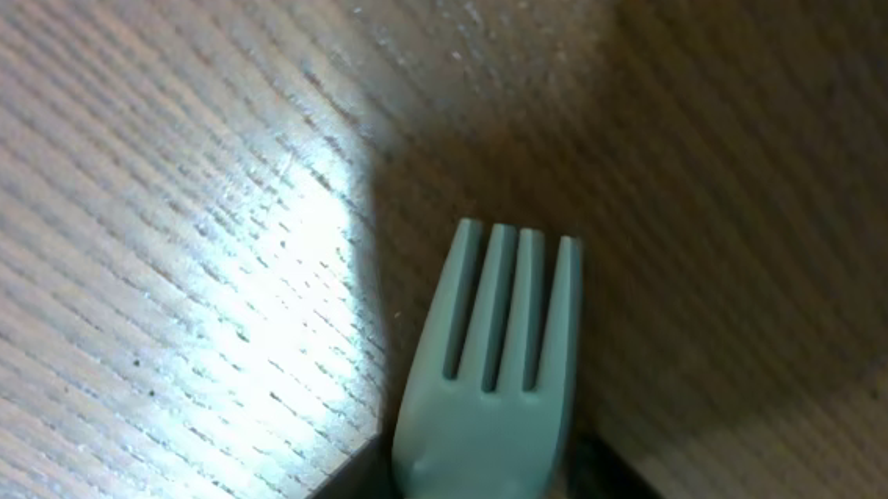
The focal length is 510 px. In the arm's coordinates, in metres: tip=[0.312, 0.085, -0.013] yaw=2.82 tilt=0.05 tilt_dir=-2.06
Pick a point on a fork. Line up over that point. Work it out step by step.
Fork: at (484, 410)
Spot straight below the gripper: (474, 461)
Error right in the picture ≈ 0.002 m
Error up in the picture ≈ 0.020 m
Picture right, in the arm's axes = (cos(yaw), sin(yaw)) = (cos(2.82), sin(2.82)) = (-0.949, 0.316)
Picture up, in the arm's axes = (-sin(yaw), cos(yaw)) = (-0.316, -0.949)
Move = error right × picture right + error up × picture up = 0.002 × (-0.949, 0.316) + 0.020 × (-0.316, -0.949) = (-0.008, -0.018) m
Target = tip + move = (0.312, 0.085) + (-0.008, -0.018) = (0.304, 0.067) m
Length of the move = √((-0.008)² + (-0.018)²) = 0.01970 m
Already lined up (within 0.02 m)? 0.01970 < 0.02, so yes
